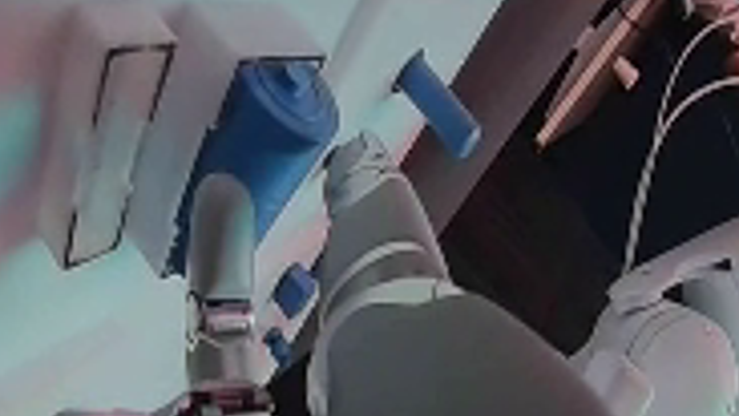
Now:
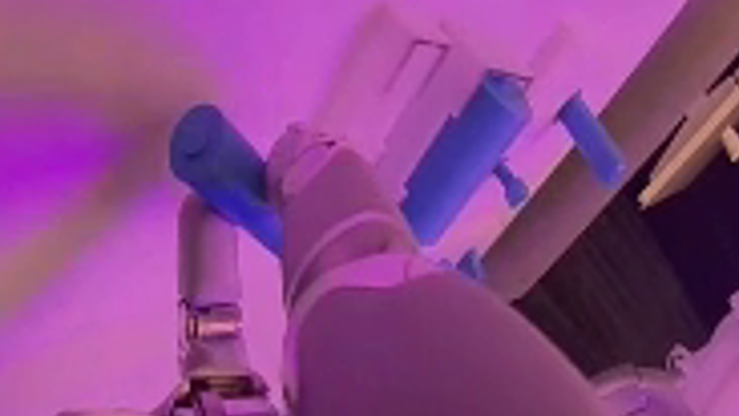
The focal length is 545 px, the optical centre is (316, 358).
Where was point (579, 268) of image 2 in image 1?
[482, 218]
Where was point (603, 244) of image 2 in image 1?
[505, 190]
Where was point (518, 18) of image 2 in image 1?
out of view
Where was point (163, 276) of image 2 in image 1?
out of view
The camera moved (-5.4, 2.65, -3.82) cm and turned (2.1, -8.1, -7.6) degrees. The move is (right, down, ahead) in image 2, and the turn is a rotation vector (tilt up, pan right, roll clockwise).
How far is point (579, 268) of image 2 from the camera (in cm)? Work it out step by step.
In image 1: (482, 218)
Lens distortion: too large to triangulate
Depth ≈ 185.4 cm
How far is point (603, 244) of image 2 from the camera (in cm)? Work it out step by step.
In image 1: (505, 190)
Lens distortion: too large to triangulate
Depth ≈ 200.7 cm
